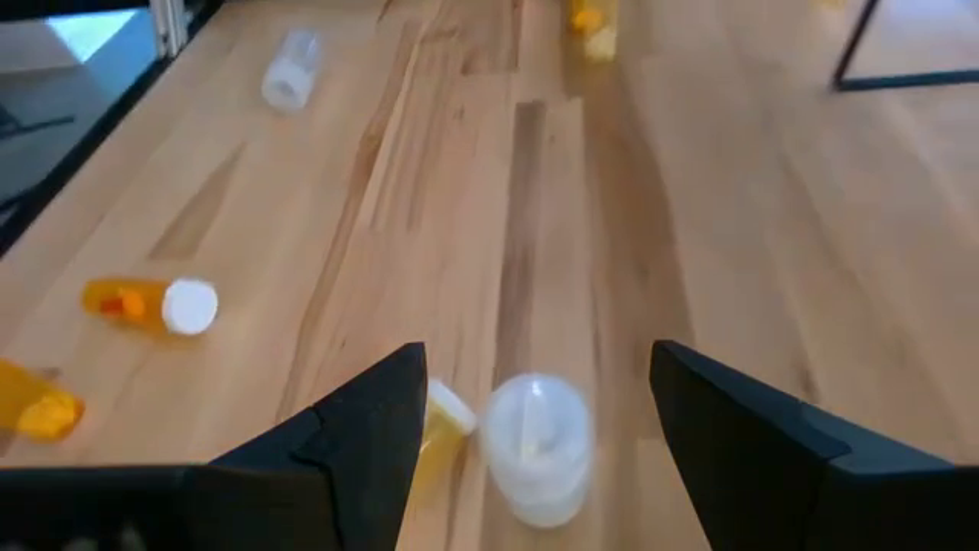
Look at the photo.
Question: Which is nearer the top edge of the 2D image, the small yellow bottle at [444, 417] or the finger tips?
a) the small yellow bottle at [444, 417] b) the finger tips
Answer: b

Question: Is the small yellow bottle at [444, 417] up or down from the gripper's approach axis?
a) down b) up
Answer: a

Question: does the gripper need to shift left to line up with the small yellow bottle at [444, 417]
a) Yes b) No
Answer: a

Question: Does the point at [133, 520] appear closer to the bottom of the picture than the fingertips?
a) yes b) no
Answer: a

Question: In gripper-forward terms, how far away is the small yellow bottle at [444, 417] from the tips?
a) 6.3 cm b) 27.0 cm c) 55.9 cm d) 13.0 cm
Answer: a

